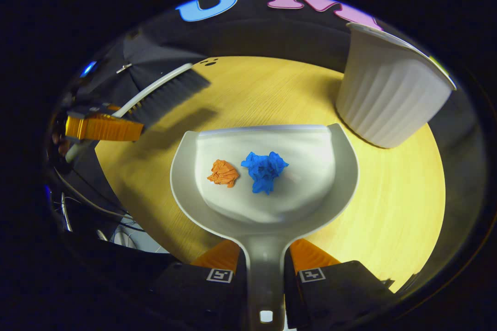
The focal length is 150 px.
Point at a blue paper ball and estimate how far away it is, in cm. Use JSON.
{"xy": [263, 170], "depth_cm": 16.8}
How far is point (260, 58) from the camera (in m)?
0.374
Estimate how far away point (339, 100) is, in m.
0.206
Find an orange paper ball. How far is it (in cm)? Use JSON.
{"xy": [223, 173], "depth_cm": 17.3}
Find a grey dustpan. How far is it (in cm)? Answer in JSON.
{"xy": [263, 207], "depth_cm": 16.0}
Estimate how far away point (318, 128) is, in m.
0.179
